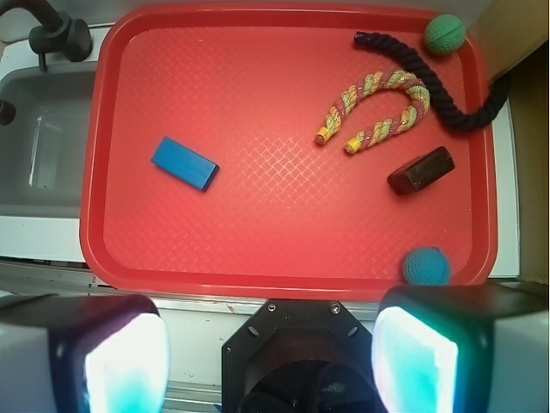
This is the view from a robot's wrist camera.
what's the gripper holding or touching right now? nothing, it's empty
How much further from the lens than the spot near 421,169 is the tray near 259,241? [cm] approx. 4.3 centimeters
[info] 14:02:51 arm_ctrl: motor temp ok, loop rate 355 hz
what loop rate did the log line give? the log line gave a loop rate of 355 hz.
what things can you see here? a red tray, two ropes, two blocks, two balls, a grey sink and a tap
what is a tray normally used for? it's normally used for holding or carrying things.
